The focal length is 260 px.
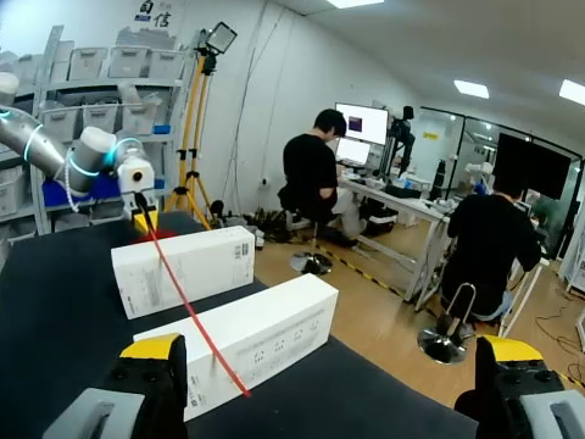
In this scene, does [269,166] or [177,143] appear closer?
[177,143]

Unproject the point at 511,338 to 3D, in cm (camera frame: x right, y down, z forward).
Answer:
(168.3, 94.6, 130.6)

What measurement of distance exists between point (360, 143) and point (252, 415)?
2548mm

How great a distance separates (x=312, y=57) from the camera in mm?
2908

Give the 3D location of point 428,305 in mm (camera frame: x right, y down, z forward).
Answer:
(1072, 693, 1769)

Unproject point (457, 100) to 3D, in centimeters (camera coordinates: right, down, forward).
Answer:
(349.8, -269.2, 434.4)

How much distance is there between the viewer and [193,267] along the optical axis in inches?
16.88

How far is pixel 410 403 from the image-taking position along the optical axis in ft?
0.892

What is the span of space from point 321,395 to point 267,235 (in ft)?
7.689

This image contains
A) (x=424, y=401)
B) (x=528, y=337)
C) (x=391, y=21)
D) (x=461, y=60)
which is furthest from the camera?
(x=461, y=60)

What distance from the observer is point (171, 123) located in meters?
2.018

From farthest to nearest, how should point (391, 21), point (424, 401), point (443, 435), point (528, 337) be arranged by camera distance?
1. point (391, 21)
2. point (528, 337)
3. point (424, 401)
4. point (443, 435)

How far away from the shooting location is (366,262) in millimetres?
2387

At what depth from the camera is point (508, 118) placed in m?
3.754

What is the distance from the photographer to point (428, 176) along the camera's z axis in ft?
17.294

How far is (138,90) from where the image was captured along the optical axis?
64.17 inches

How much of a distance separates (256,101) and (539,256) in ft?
9.531

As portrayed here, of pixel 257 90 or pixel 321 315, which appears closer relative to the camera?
pixel 321 315

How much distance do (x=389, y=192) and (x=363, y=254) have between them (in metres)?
0.915

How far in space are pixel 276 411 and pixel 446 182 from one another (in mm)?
5969

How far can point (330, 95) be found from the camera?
3.374 metres

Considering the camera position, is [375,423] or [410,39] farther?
[410,39]

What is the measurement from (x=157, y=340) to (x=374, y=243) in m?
2.566
